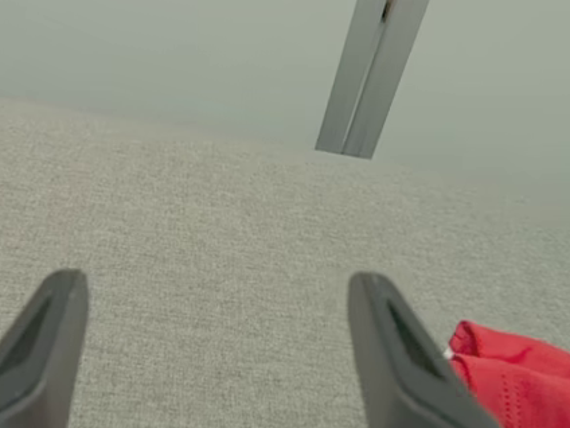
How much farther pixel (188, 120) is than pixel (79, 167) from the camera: 41.4 cm.
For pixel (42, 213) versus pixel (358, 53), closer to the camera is pixel (42, 213).
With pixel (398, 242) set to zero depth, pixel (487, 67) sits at 41.9 cm.
